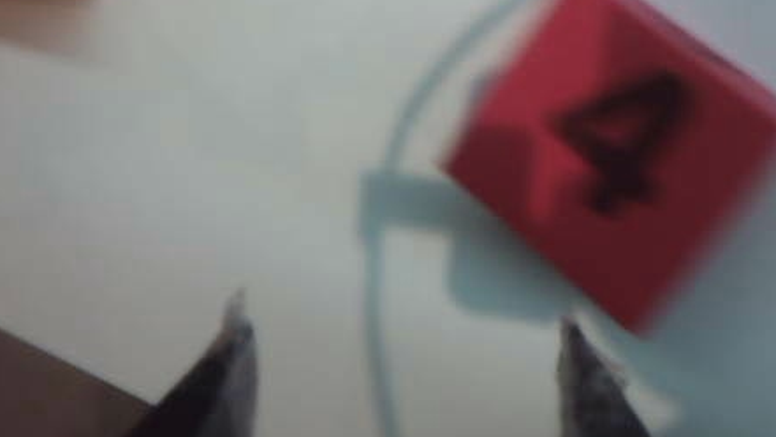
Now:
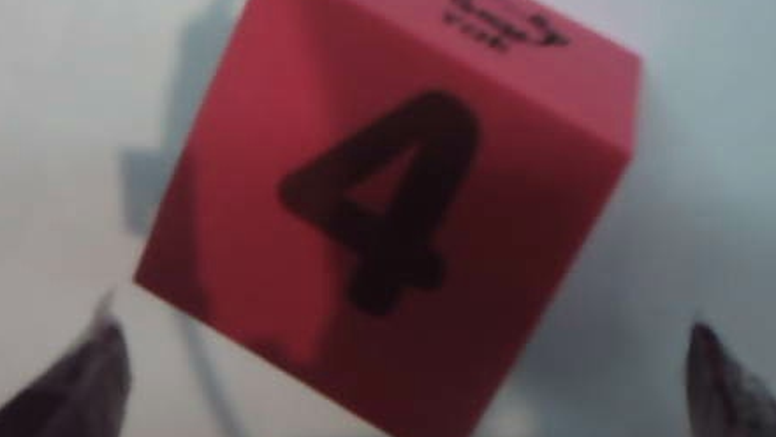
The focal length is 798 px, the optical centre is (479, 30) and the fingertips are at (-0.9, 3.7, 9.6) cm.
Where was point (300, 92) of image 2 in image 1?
[583, 62]
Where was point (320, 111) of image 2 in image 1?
[594, 76]
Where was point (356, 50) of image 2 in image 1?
[624, 41]
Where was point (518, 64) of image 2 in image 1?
[720, 67]
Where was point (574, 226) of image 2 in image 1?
[742, 173]
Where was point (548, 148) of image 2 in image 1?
[734, 119]
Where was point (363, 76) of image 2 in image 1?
[626, 58]
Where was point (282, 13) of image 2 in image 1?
[583, 9]
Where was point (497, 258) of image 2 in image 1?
[688, 187]
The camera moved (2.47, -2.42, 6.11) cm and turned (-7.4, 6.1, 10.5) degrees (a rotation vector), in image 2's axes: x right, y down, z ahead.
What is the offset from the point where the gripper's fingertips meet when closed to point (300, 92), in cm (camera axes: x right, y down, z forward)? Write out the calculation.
Same point in image 1: (583, 62)
Lens distortion: small
Corrected for the turn = (583, 62) rotated by (7.4, -6.1, -10.5) degrees = (493, -52)
Disparity in x = 493 − 300 = 193 px
Pixels from centre = 493 − 479 = 14 px
Depth = (focal length × move right − pixels from centre × move ahead) / disparity = (798 × 2.47 − 14 × 6.11) / 193 = (1971.06 − 85.54) / 193 = 1885.52 / 193 = 9.8 cm
Right of the camera = (x − centre x) × depth / focal length = (300 − 479) × 9.8 / 798 = -2.2 cm
Down from the camera = (y − centre y) × depth / focal length = (92 − 30) × 9.8 / 798 = 0.8 cm
From the fingertips = (right, down, depth) − fingertips = (-2.2, 0.8, 9.8) − (-0.9, 3.7, 9.6) = (-1.3, -2.9, 0.2) cm
If I closed now, would that point be between the fingertips? no
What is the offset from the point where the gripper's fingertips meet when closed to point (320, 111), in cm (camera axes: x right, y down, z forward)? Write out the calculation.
Same point in image 1: (594, 76)
Lens distortion: small
Corrected for the turn = (594, 76) rotated by (7.4, -6.1, -10.5) degrees = (506, -41)
Disparity in x = 506 − 320 = 186 px
Pixels from centre = 506 − 479 = 27 px
Depth = (focal length × move right − pixels from centre × move ahead) / disparity = (798 × 2.47 − 27 × 6.11) / 186 = (1971.06 − 164.97) / 186 = 1806.09 / 186 = 9.7 cm
Right of the camera = (x − centre x) × depth / focal length = (320 − 479) × 9.7 / 798 = -1.9 cm
Down from the camera = (y − centre y) × depth / focal length = (111 − 30) × 9.7 / 798 = 1.0 cm
From the fingertips = (right, down, depth) − fingertips = (-1.9, 1.0, 9.7) − (-0.9, 3.7, 9.6) = (-1.0, -2.7, 0.1) cm
If I closed now, would that point be between the fingertips? no
